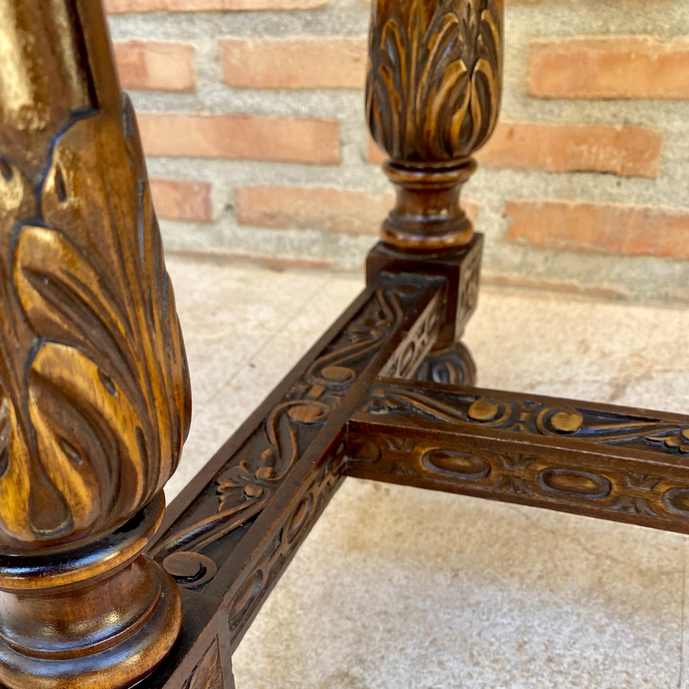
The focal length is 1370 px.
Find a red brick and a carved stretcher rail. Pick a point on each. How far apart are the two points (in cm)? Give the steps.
Red brick: pixel (567, 149), depth: about 103.9 cm
Carved stretcher rail: pixel (291, 453), depth: about 66.3 cm
Gap across the image: about 31.4 cm
Depth gap = 103.9 - 66.3 = 37.6 cm
Total distance = sqrt(gap across the image^2 + depth gap^2) = sqrt(31.4^2 + 37.6^2) = 49.0 cm
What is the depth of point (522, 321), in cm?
105.3
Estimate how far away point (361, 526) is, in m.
0.811
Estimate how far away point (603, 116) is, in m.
1.010
